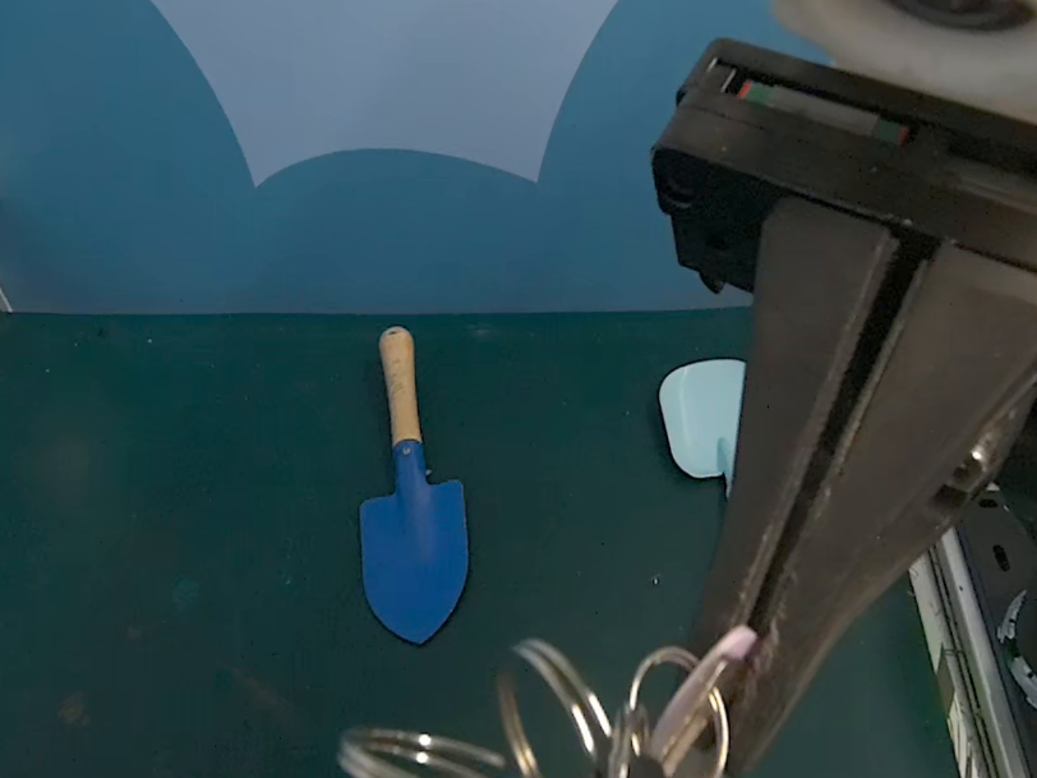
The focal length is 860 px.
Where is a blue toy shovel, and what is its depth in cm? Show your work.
Position in the image: (413, 526)
Edges: (405, 329), (418, 643)
Size in pixels = √((418 - 405)² + (643 - 329)²) = 314 px
Real size ≈ 19.6 cm
Depth = focal length · real size / size in pixels = 860 · 19.6 / 314 = 53.7 cm
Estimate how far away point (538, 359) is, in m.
0.603
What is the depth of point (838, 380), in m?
0.134
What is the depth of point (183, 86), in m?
0.586
